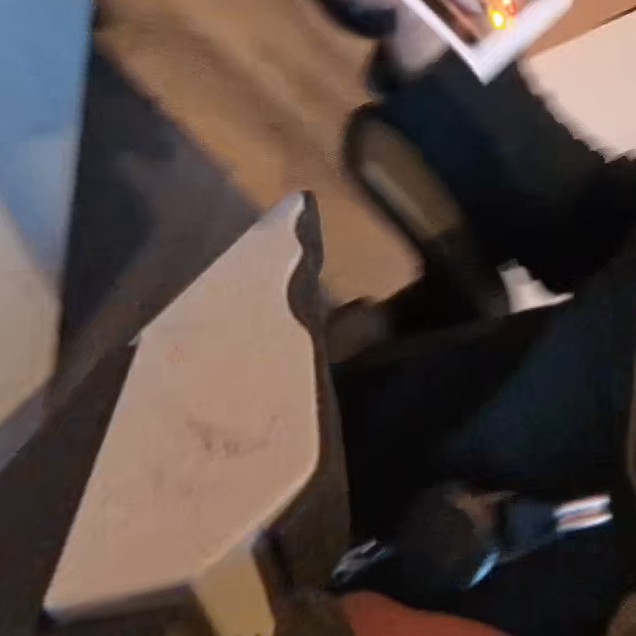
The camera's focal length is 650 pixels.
Input: As seen in the photo, which lies farther from the camera: the surface at (588, 300) or the surface at (69, 241)?
Output: The farther one is the surface at (588, 300).
Input: what is distance of the surface at (482, 526) to the camera
Output: 21.8 cm, roughly.
Input: the surface at (581, 424) vs the surface at (78, 434), which is further away
Output: I'd go with the surface at (581, 424).
Input: The surface at (403, 542) or the surface at (289, 393), which one's closer?
Output: The surface at (289, 393), I think.
